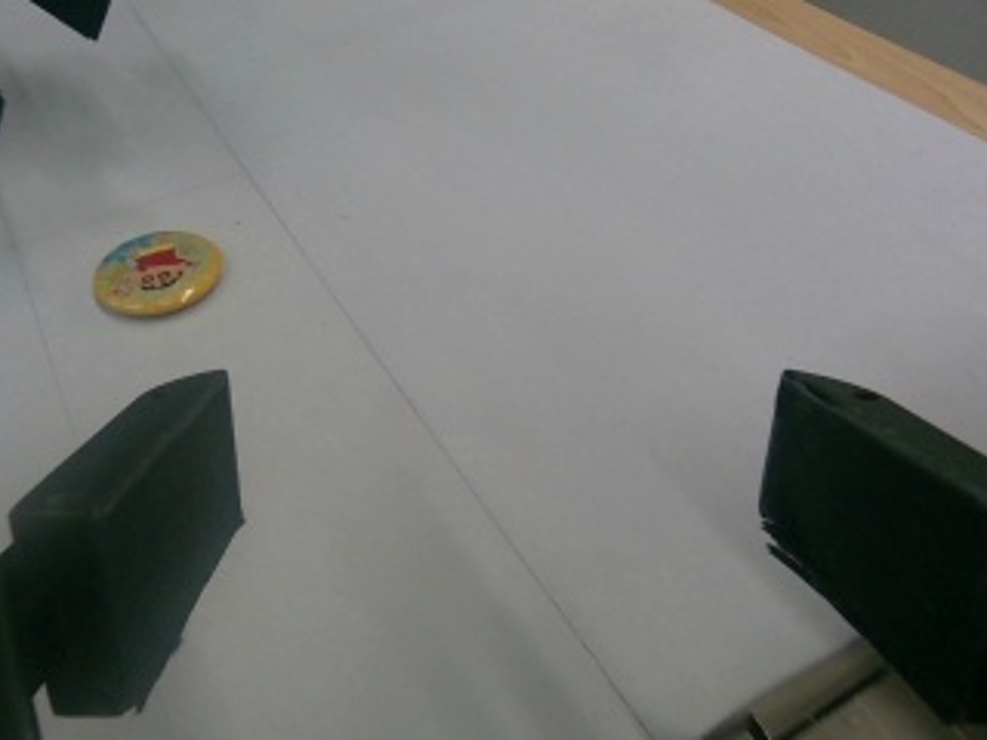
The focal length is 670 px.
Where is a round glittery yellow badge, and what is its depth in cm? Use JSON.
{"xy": [161, 269], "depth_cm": 23.2}
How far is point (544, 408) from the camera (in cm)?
20.7
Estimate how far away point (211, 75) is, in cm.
32.5
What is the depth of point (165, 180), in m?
0.27
